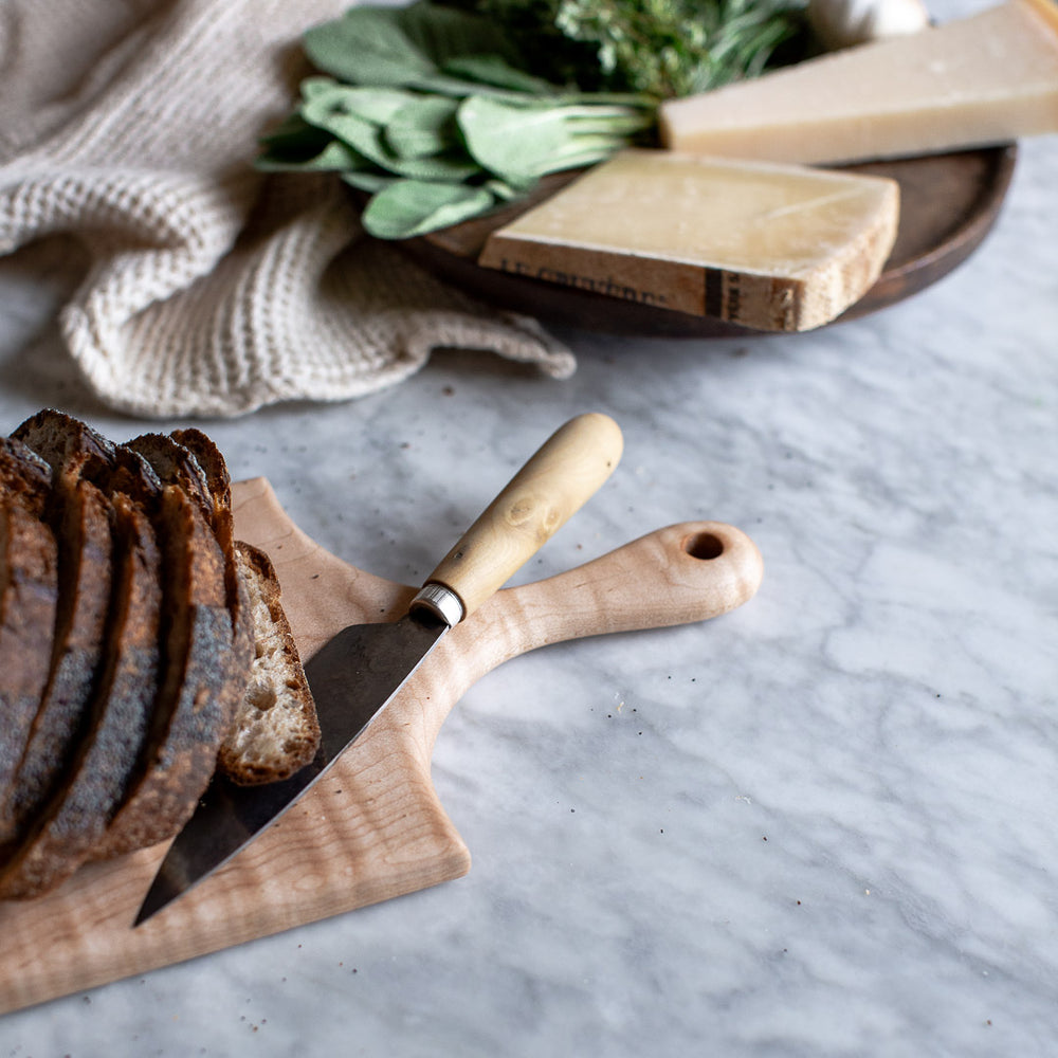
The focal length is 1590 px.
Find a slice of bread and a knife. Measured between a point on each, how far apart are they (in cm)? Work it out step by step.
Slice of bread: at (277, 660), depth ≈ 47.9 cm
Knife: at (399, 645), depth ≈ 49.0 cm
Gap in the image plane ≈ 3.6 cm
Depth gap = 49.0 - 47.9 = 1.1 cm
Total distance = √(gap in the image plane² + depth gap²) = √(3.6² + 1.1²) = 3.8 cm
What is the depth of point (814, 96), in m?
0.678
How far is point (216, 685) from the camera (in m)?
0.438
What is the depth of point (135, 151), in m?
0.670
